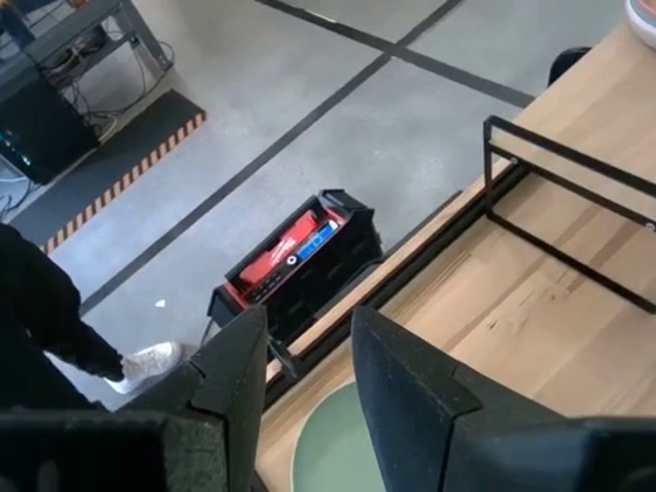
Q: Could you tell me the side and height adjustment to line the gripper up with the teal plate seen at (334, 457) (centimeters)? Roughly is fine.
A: right 5cm and down 33cm
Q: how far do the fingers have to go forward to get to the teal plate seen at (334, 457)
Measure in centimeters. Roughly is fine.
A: approximately 29cm
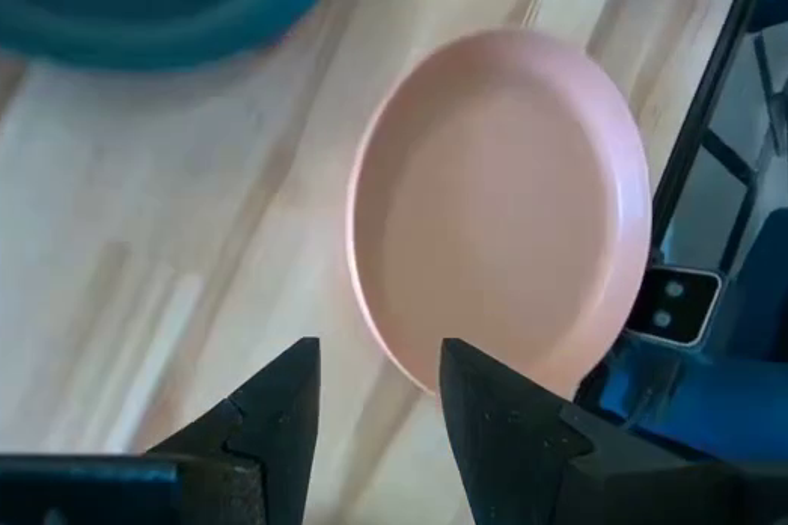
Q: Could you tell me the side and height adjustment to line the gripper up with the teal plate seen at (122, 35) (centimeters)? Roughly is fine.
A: left 8cm and up 8cm
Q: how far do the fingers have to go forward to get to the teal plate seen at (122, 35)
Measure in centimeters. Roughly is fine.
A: approximately 8cm
